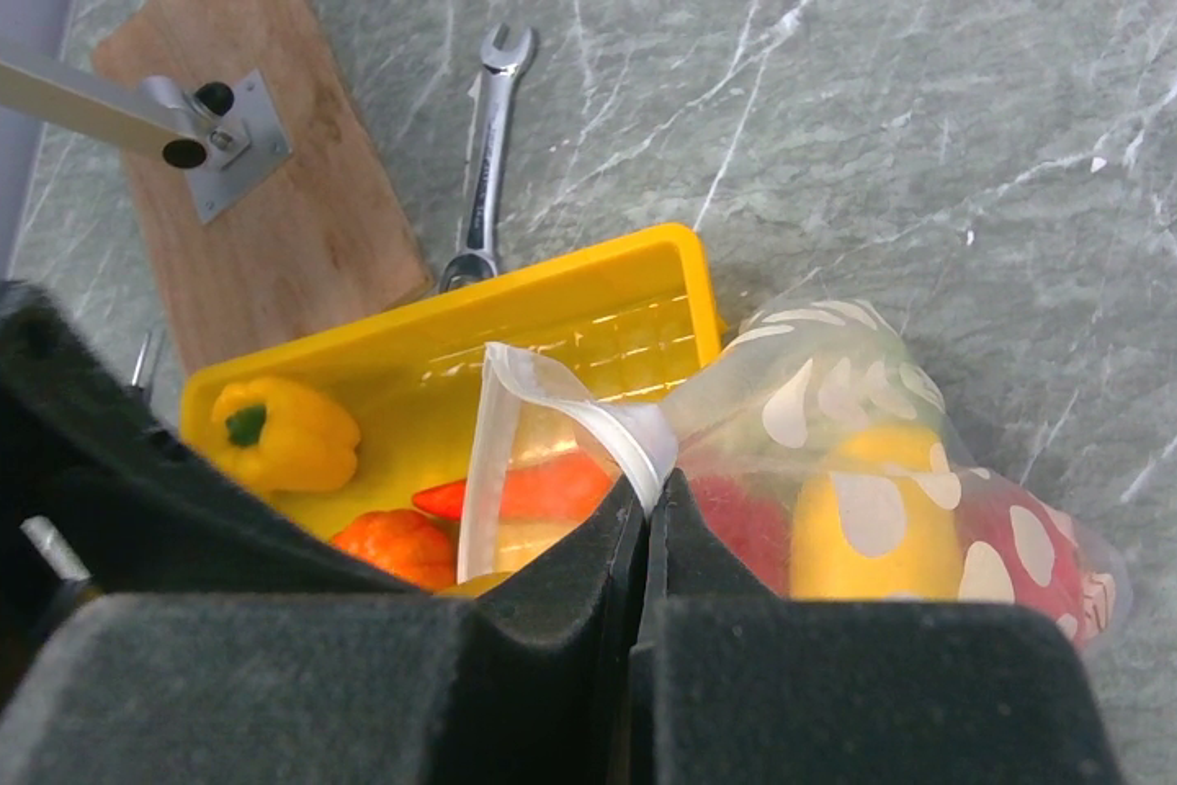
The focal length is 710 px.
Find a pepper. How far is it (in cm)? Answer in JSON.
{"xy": [285, 429], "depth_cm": 42.2}
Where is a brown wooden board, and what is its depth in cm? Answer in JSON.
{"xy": [299, 262], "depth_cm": 52.9}
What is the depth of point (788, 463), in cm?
24.3
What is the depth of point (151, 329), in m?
0.587
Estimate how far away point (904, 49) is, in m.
0.422
